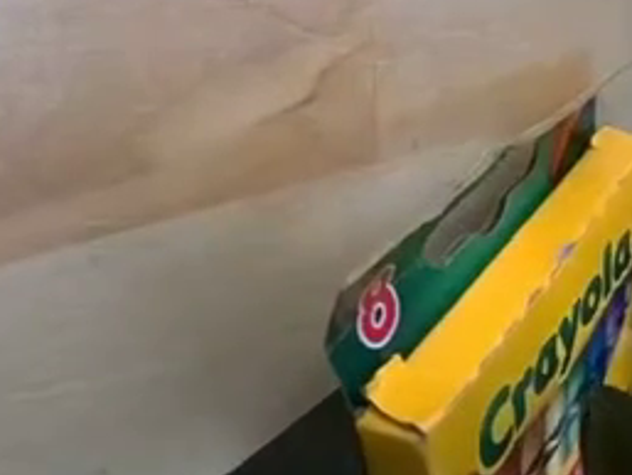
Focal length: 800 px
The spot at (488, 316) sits 10.0 cm from the camera.
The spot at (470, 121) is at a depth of 11.3 cm.
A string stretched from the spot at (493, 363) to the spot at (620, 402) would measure 1.7 cm.
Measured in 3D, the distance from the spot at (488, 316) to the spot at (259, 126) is 3.7 cm.
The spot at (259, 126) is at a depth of 9.6 cm.
